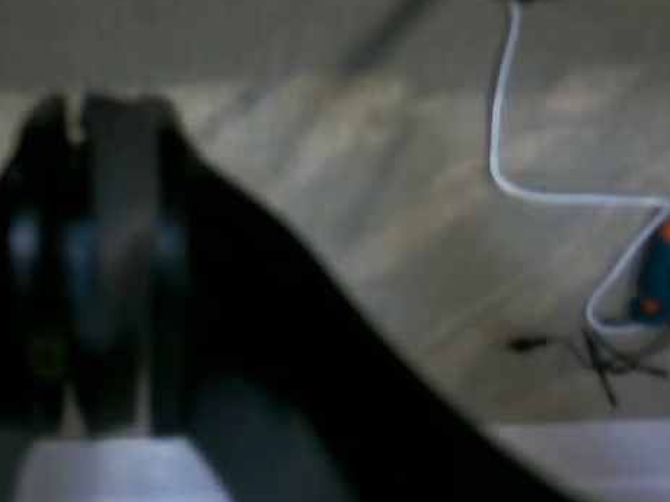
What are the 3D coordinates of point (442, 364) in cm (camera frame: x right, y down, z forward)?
(13.2, 15.1, 114.8)

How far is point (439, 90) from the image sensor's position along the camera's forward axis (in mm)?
805

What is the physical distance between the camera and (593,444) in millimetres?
1387

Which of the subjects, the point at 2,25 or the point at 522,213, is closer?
the point at 2,25

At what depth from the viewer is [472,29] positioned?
0.76 m

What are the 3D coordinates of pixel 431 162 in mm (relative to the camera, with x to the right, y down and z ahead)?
(93, -92, 871)

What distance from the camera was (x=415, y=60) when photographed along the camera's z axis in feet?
2.53

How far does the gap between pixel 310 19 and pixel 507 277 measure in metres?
0.46

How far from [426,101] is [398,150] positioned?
0.06 m

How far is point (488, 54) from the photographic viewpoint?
0.79m

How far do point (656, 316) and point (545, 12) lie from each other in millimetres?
532

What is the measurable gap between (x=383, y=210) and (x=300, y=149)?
0.453 feet

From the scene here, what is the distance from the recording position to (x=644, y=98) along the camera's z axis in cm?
88.4

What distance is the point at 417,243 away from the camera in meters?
0.96

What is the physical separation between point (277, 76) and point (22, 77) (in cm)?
23.2

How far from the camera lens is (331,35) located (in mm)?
722

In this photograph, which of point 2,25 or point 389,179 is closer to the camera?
point 2,25

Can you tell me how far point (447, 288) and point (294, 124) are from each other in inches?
13.50

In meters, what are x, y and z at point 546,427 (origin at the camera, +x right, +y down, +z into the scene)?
(0.304, 0.265, 1.342)

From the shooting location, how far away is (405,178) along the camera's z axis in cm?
87.6
